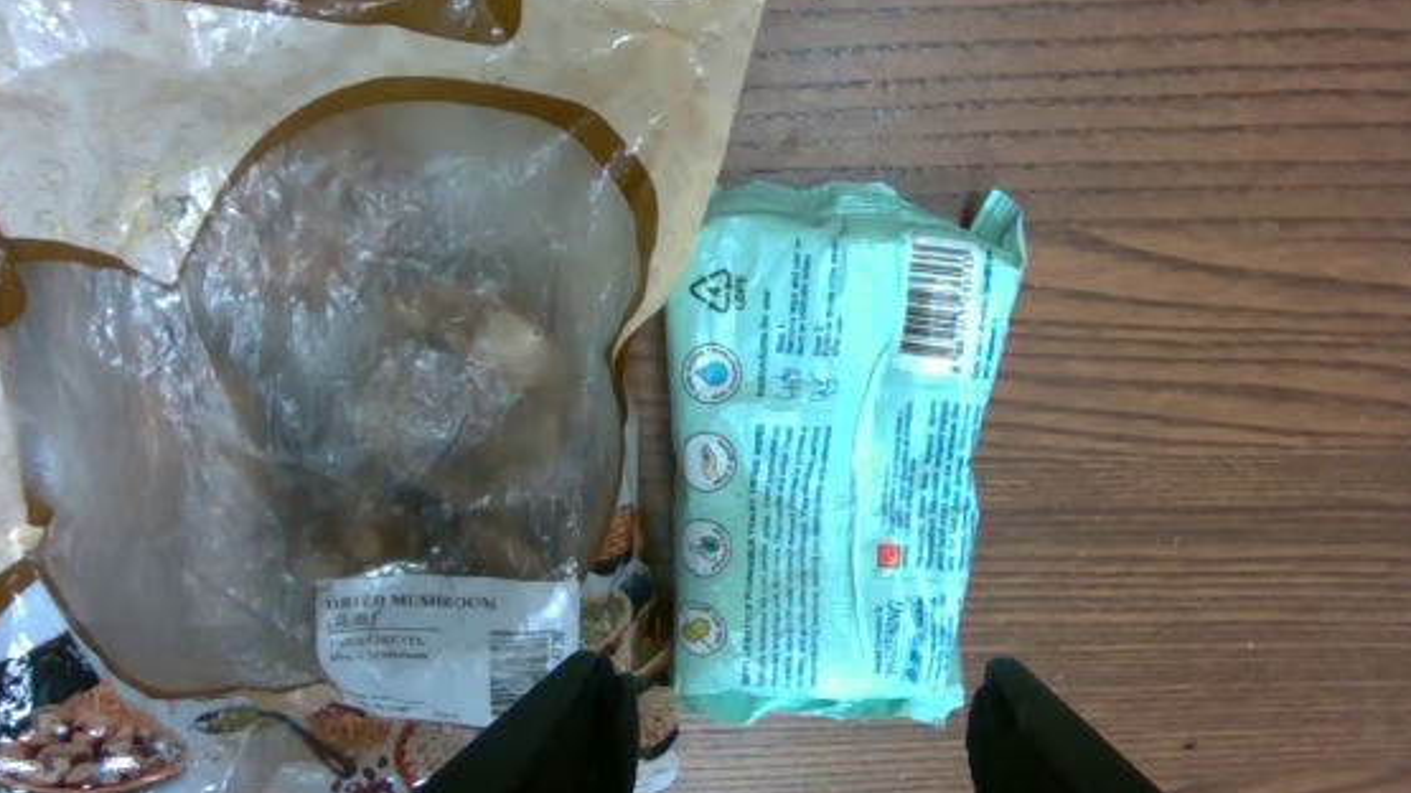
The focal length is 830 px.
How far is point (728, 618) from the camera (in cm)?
18.3
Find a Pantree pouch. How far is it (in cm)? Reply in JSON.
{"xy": [352, 153], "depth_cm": 14.3}
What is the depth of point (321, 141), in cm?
14.2
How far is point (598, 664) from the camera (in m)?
0.091
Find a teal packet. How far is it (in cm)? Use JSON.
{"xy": [837, 311], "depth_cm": 17.5}
